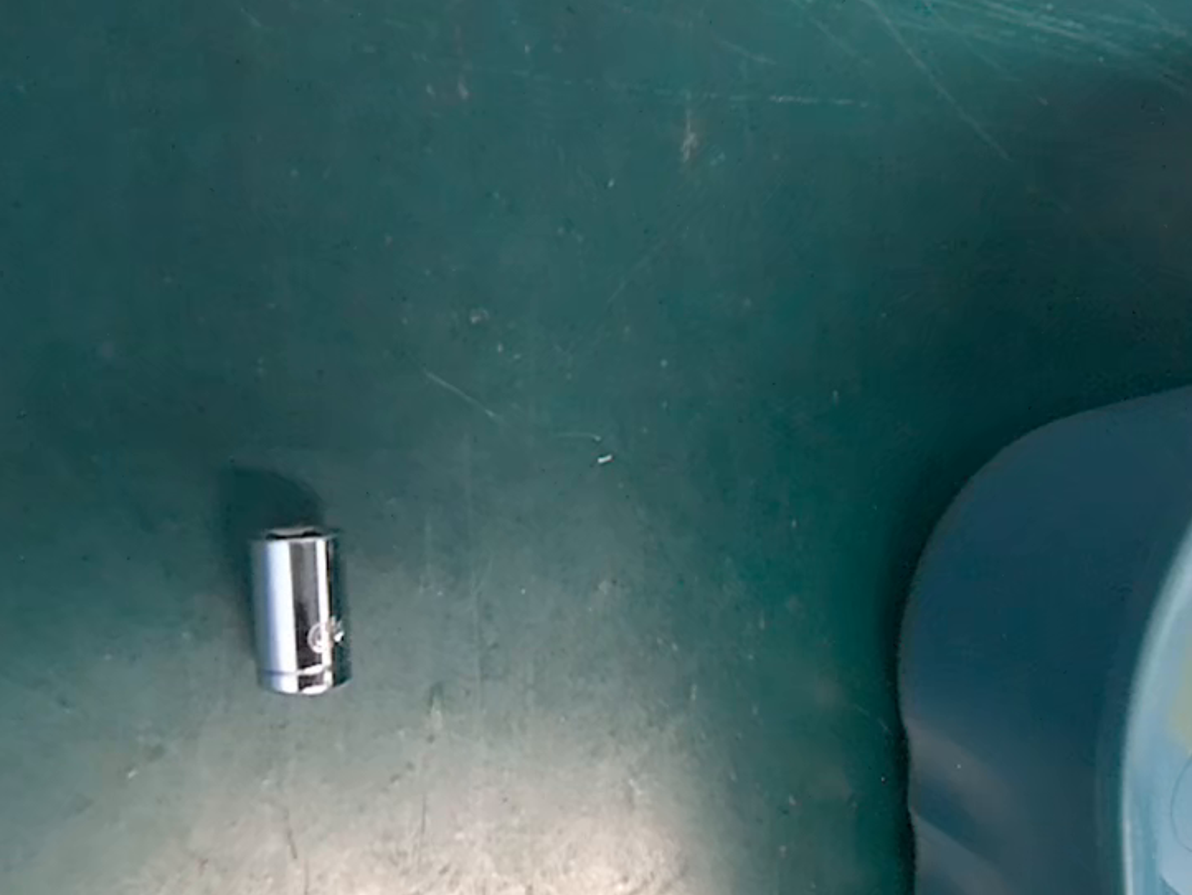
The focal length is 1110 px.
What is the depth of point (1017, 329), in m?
0.196
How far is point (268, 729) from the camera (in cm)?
16.2
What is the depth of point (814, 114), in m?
0.181
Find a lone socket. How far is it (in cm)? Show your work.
Position in the image: (299, 610)
Edge pixels: (290, 529), (296, 694)
Apparent size = sqrt((296 - 290)^2 + (694 - 529)^2) = 165 px
Actual size ≈ 2.2 cm
Depth = focal length * actual size / apparent size = 1110 * 2.2 / 165 = 14.8 cm
